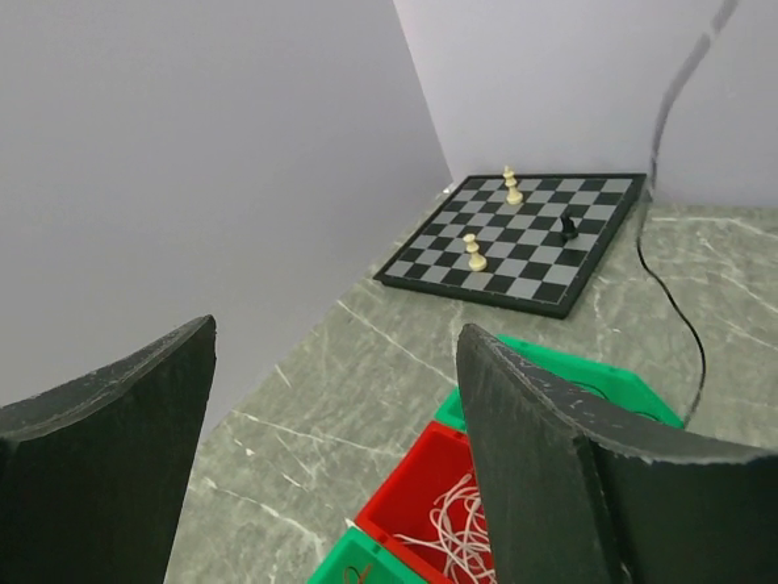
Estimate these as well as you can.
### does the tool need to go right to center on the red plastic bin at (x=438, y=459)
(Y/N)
Y

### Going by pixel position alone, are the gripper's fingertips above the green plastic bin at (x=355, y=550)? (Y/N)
Y

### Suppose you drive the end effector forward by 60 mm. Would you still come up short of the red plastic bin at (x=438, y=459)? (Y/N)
Y

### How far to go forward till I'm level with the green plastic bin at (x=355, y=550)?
around 0.011 m

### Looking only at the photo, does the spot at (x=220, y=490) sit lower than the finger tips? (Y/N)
Y

